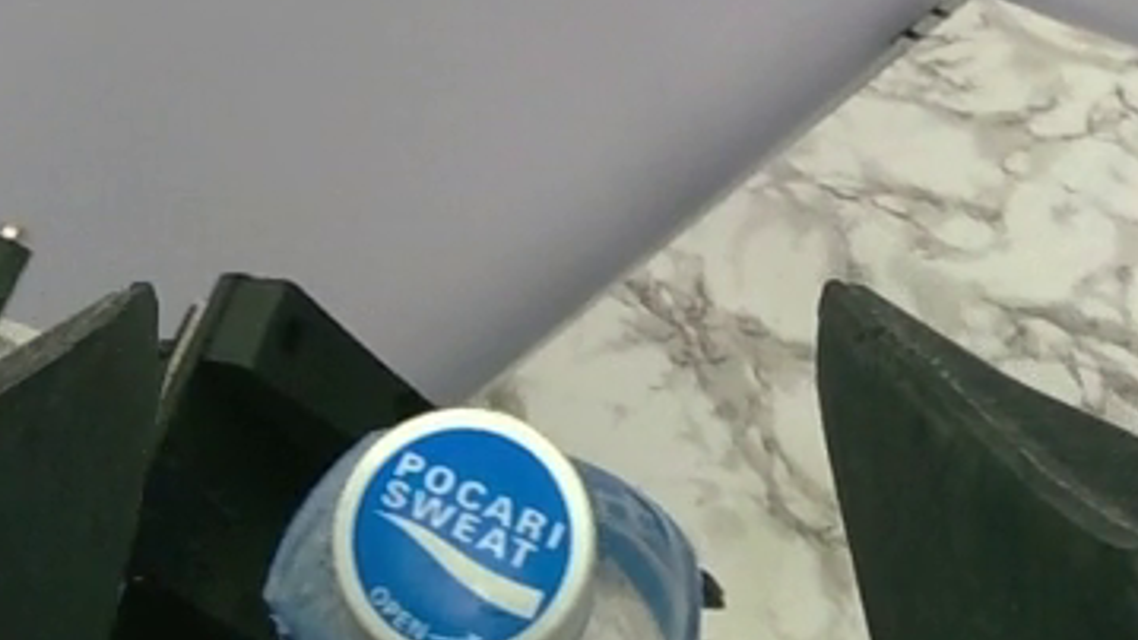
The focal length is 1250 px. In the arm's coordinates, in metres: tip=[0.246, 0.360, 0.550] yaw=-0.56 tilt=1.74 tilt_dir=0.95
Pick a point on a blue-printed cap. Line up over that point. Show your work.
Blue-printed cap: pixel (464, 524)
Going straight down, the gripper lands at: (625, 557)
Offset right in the picture: about -0.006 m
Offset up in the picture: about -0.021 m, ignoring height (the point only appears above the landing spot because of the viewpoint)
Picture right, in the arm's axes = (cos(yaw), sin(yaw)) = (cos(-0.56), sin(-0.56)) = (0.847, -0.531)
Picture up, in the arm's axes = (-sin(yaw), cos(yaw)) = (0.531, 0.847)
Move = offset right * picture right + offset up * picture up = -0.006 * (0.847, -0.531) + (-0.021) * (0.531, 0.847) = (-0.016, -0.015) m
Goal = tip + move = (0.246, 0.360) + (-0.016, -0.015) = (0.230, 0.345) m
Distance to move = sqrt((-0.016)^2 + (-0.015)^2) = 0.022 m
Lined up already (within 0.02 m)? 0.022 >= 0.02, so no
